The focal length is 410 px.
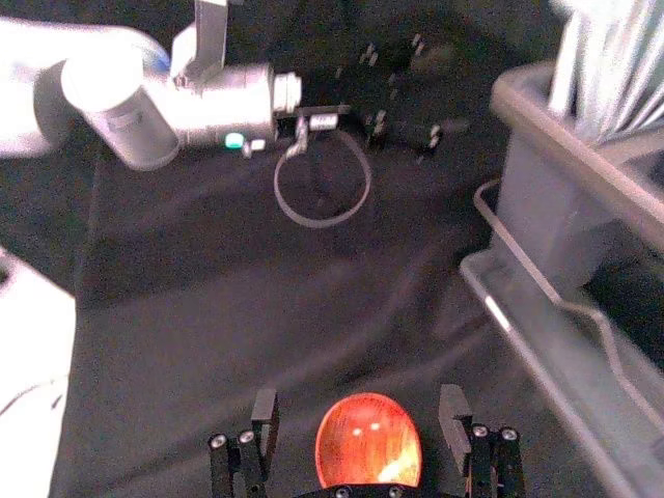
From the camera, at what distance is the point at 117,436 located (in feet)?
0.956

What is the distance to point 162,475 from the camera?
27.1cm

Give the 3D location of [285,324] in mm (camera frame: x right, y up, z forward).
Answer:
(-38, -62, 339)

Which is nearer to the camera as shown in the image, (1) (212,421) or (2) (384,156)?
(1) (212,421)

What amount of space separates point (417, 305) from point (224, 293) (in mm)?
170

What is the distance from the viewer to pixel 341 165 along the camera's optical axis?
1.512 feet

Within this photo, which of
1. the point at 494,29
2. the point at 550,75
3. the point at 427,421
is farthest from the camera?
the point at 494,29

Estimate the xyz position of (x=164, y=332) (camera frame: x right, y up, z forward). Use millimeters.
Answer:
(-142, -71, 347)

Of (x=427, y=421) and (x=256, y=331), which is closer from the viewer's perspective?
(x=427, y=421)

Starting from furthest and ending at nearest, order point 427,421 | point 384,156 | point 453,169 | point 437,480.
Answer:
point 384,156
point 453,169
point 427,421
point 437,480

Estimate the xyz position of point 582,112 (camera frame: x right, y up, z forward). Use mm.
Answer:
(127, 70, 204)

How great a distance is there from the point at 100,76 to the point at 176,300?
0.191 metres

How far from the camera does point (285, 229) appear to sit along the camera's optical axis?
40.9cm

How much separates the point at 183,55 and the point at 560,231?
264 mm

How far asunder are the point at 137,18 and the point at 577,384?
733 millimetres

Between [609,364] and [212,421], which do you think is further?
[212,421]

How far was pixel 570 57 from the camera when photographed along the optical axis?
201 mm

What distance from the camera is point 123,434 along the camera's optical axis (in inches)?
11.49

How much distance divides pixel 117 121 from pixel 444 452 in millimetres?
325

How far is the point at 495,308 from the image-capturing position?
303mm

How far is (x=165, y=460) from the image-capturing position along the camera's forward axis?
277 mm

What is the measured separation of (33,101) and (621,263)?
462mm

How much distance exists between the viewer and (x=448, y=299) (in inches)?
12.92
